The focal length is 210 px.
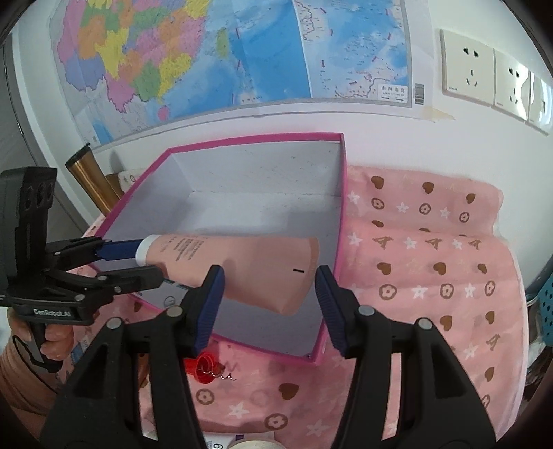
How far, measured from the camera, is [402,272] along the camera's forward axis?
0.684ft

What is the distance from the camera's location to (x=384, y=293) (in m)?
0.196

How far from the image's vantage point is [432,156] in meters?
0.222

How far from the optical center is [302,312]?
20.6 cm

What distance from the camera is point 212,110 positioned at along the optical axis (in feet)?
0.995

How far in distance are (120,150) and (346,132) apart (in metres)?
0.558

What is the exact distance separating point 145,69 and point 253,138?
259mm

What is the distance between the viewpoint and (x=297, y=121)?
0.904 ft

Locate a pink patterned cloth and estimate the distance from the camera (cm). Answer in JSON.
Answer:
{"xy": [432, 263], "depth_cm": 20.1}

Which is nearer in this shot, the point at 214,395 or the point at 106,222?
the point at 214,395

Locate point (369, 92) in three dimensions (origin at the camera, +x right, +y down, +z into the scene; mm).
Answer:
(124, -152, 206)

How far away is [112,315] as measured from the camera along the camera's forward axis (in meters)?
0.241

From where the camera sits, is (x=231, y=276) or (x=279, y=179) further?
(x=279, y=179)

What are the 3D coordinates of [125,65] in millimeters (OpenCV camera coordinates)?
(-284, -300, 268)

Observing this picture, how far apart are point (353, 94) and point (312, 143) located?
0.281 ft

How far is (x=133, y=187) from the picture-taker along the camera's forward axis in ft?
0.906

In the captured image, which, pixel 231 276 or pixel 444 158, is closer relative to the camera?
pixel 231 276

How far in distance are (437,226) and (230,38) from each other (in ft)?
1.304
